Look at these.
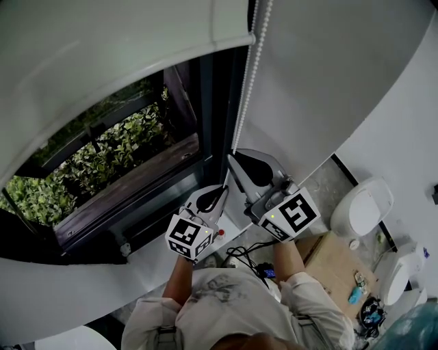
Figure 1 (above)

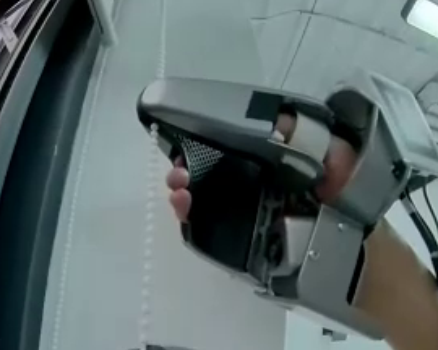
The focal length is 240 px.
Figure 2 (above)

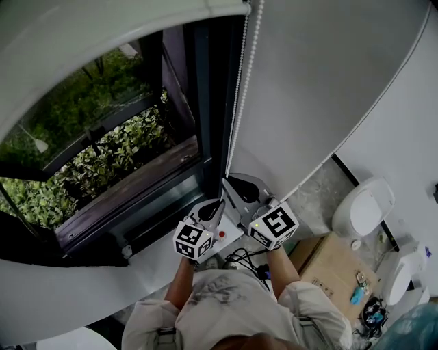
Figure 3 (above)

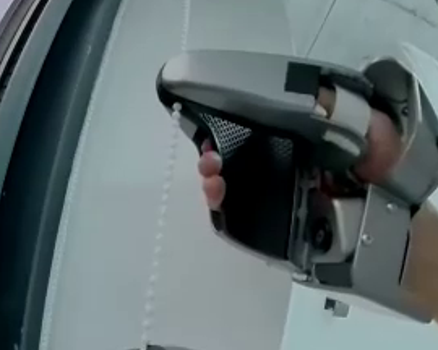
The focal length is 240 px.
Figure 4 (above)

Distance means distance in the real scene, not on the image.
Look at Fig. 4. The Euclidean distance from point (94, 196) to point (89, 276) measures 80mm.
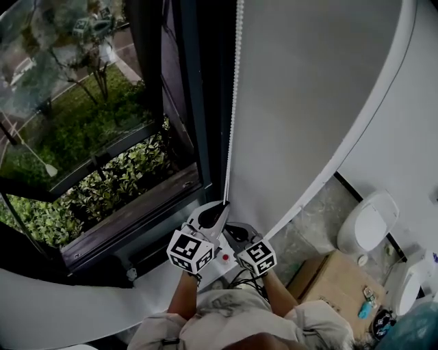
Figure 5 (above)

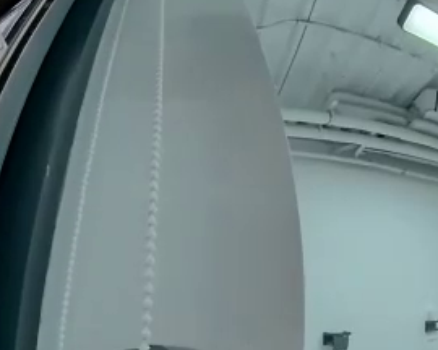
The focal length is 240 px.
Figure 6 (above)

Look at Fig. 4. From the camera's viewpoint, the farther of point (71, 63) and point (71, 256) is point (71, 63).
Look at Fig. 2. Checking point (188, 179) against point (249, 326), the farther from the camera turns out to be point (249, 326).
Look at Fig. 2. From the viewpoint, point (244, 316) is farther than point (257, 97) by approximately 65mm.
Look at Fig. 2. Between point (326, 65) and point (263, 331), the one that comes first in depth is point (263, 331).
